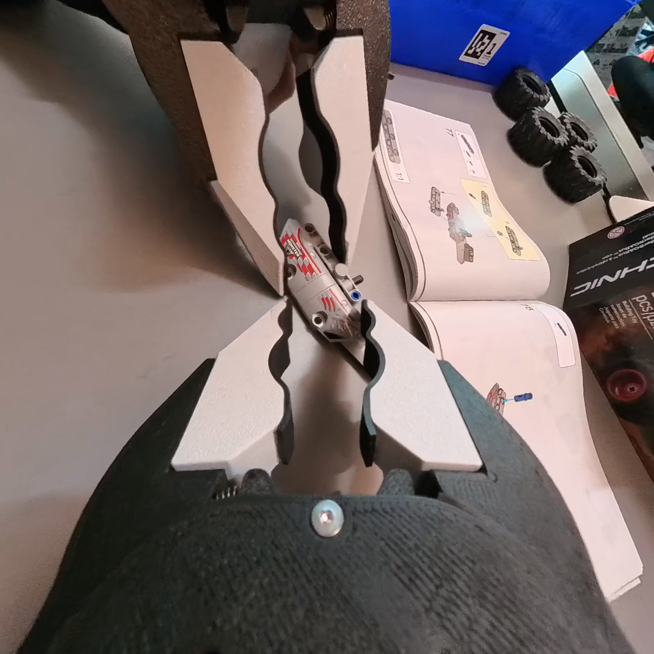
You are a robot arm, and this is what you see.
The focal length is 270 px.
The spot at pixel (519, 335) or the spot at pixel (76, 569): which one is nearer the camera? The spot at pixel (76, 569), I think.
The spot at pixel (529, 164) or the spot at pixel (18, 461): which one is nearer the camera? The spot at pixel (18, 461), I think.
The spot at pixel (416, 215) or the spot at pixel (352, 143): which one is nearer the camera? The spot at pixel (352, 143), I think.
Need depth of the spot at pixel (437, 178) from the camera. That's 235 mm.
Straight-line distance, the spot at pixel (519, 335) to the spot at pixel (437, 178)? Estimated: 146 mm.
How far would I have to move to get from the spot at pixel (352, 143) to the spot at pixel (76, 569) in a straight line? Around 158 mm, point to point.
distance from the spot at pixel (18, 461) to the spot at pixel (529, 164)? Best guess: 449 mm.
